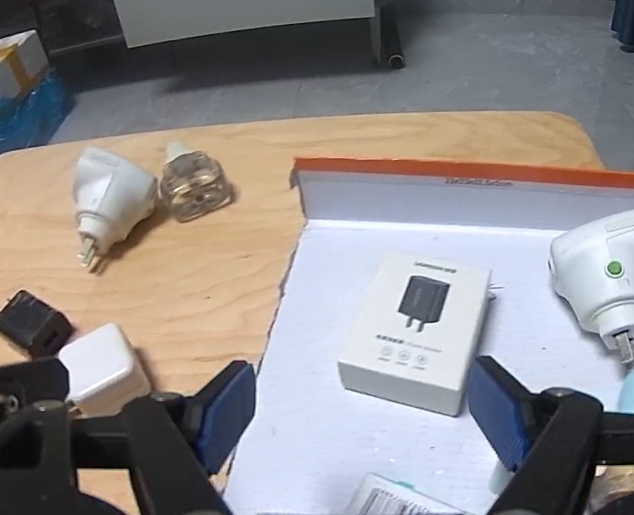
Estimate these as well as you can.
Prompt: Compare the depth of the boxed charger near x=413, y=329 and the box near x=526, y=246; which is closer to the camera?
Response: the boxed charger

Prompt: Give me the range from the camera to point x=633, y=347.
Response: about 24.7 cm

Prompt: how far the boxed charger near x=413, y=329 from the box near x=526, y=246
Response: about 10.8 cm

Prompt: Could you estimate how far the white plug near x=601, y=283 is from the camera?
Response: about 23.4 cm

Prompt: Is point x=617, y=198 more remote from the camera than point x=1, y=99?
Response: no

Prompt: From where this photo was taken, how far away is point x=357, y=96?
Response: about 121.7 cm

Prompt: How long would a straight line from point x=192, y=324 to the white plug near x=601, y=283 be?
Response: about 22.2 cm

